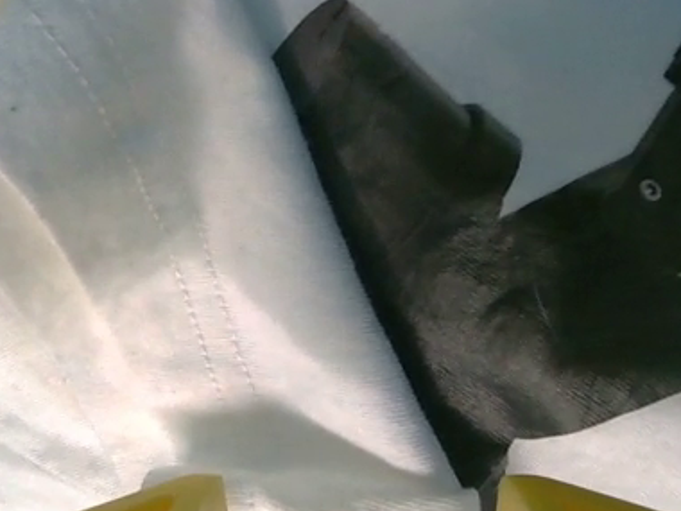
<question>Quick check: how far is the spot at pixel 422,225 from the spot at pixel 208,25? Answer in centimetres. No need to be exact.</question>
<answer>Around 4 centimetres, point to point.</answer>
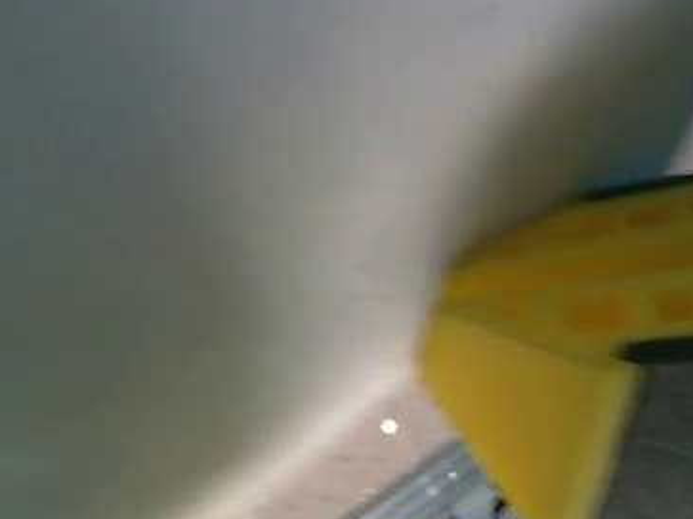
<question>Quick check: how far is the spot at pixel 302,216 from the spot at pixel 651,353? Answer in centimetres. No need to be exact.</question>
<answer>Around 6 centimetres, point to point.</answer>
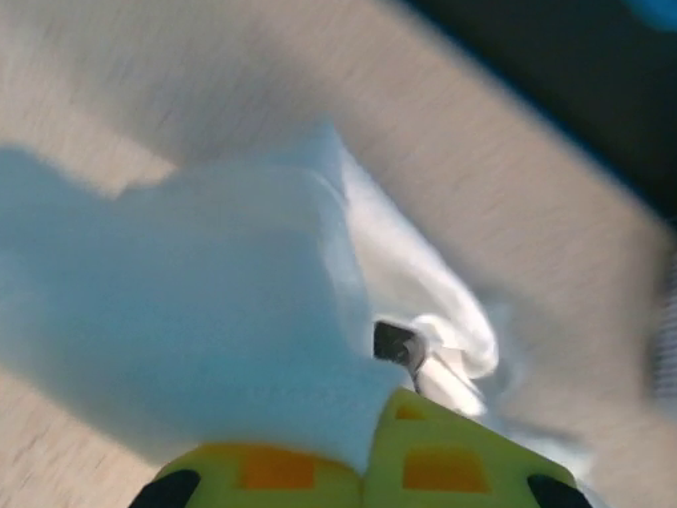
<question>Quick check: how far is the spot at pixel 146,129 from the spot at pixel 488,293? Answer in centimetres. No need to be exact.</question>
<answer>Around 30 centimetres, point to point.</answer>
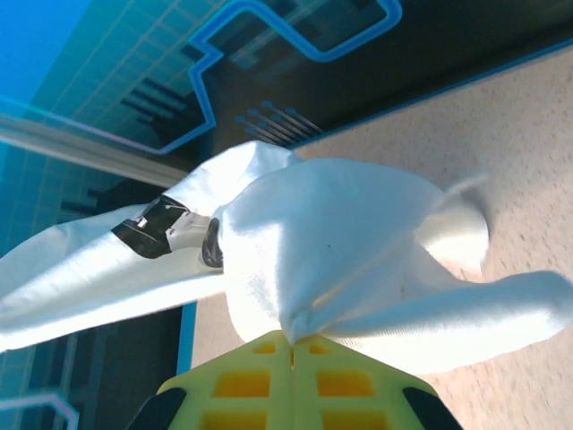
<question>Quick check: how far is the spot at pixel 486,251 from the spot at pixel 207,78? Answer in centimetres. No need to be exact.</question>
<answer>Around 46 centimetres, point to point.</answer>
